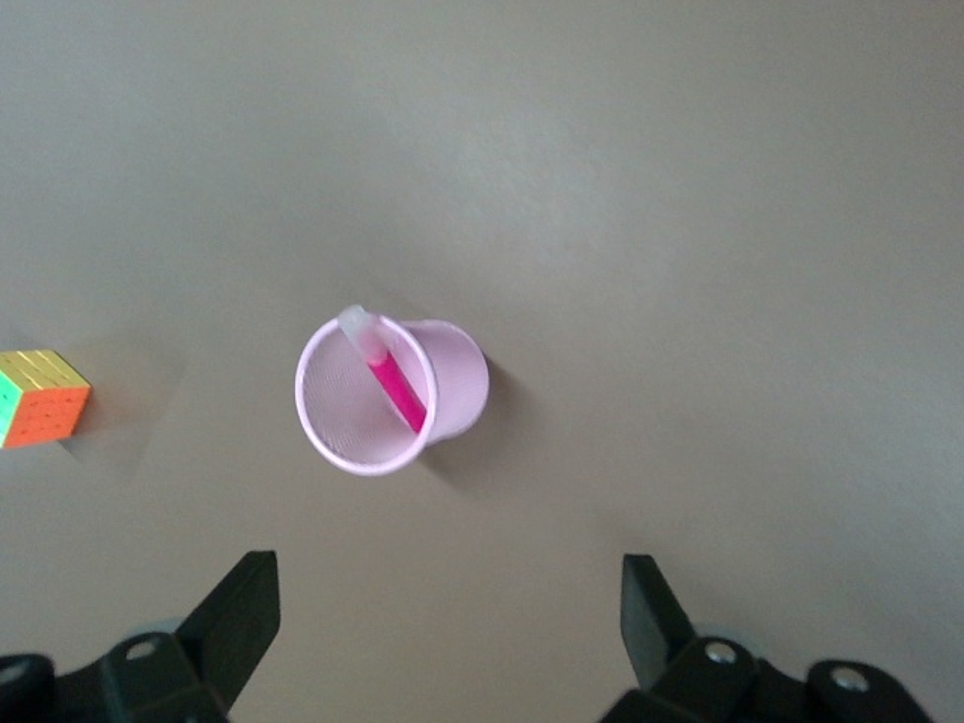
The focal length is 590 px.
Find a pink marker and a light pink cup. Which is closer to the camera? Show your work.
Pink marker: at (356, 323), depth ~ 30.9 cm
Light pink cup: at (350, 417), depth ~ 37.0 cm
Compare the depths: 30.9 < 37.0
Closer to the camera: pink marker
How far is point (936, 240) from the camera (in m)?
0.304
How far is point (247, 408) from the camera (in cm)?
46.5
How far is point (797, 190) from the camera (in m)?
0.324
